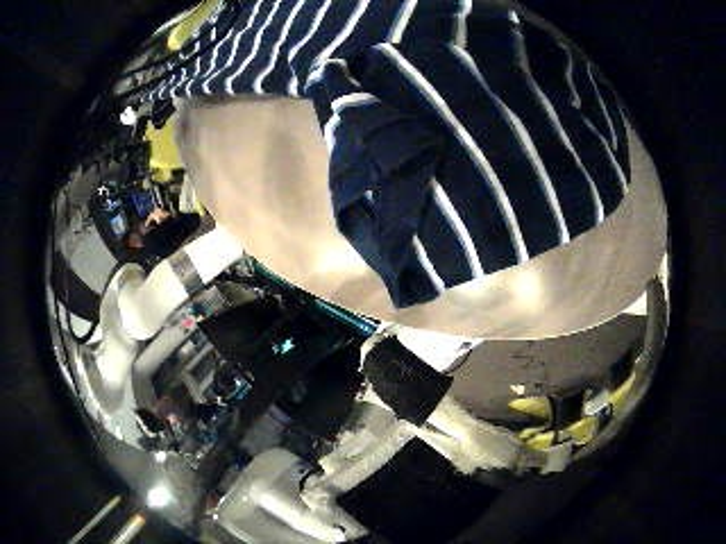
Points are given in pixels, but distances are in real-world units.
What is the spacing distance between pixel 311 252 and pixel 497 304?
16.2 centimetres

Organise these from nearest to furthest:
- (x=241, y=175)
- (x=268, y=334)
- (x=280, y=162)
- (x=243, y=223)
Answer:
(x=280, y=162), (x=241, y=175), (x=243, y=223), (x=268, y=334)

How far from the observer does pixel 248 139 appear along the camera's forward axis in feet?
0.379

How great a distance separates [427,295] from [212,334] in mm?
410

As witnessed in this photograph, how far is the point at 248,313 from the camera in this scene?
0.378m

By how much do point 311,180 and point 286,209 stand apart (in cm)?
4.3

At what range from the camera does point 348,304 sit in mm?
180

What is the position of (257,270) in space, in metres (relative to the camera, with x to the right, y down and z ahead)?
(-0.252, 0.008, 0.396)

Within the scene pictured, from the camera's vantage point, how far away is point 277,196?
0.139 meters

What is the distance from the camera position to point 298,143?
101 millimetres

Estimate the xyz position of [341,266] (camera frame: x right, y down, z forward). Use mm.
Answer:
(-14, -1, 152)

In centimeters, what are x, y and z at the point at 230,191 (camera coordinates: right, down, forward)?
(-15.8, -9.5, 17.1)

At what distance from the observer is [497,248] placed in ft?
0.251

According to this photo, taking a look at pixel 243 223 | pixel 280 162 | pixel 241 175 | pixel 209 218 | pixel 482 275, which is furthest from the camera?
pixel 209 218

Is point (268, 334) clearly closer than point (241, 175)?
No

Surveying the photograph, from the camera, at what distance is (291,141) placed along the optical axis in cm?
10.2

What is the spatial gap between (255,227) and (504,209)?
23.0 centimetres

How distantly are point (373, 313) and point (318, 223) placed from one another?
0.334 feet

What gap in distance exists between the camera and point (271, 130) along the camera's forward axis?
0.102 meters

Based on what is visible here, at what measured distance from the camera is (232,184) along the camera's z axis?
0.161m

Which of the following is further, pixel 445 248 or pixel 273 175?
pixel 273 175

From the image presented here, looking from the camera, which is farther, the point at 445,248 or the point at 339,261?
the point at 339,261

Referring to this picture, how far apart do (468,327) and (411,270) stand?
7.7cm
